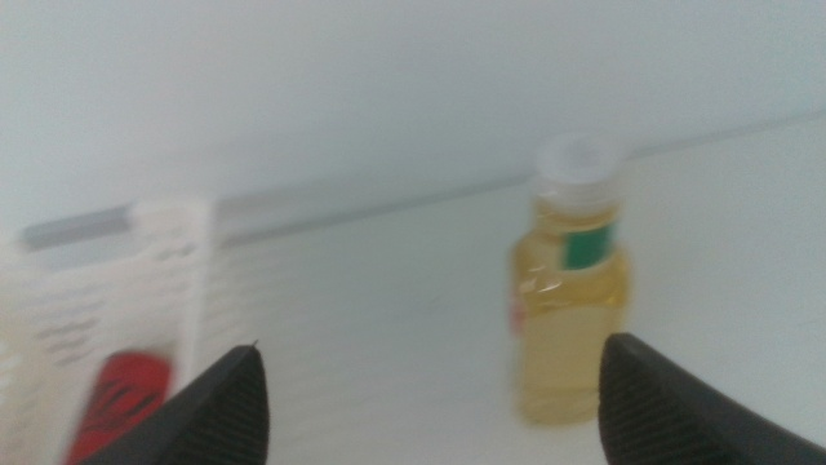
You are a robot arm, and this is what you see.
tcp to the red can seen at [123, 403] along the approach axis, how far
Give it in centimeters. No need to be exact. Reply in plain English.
For the fingertips to be even with the red can seen at [123, 403], the arm must advance 23 cm.

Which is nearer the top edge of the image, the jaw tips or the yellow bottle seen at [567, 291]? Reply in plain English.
The yellow bottle seen at [567, 291] is nearer the top of the image than the jaw tips.

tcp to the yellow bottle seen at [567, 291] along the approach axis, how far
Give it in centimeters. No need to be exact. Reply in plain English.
For the fingertips to be even with the yellow bottle seen at [567, 291], the arm must advance 17 cm.

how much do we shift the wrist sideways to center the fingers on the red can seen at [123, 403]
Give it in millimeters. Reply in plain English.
I need to move sideways to line up with the red can seen at [123, 403], and the move is 196 mm to the left.

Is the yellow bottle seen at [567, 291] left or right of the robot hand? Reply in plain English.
In this image, the yellow bottle seen at [567, 291] sits on the gripper's right.

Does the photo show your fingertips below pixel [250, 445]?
No.

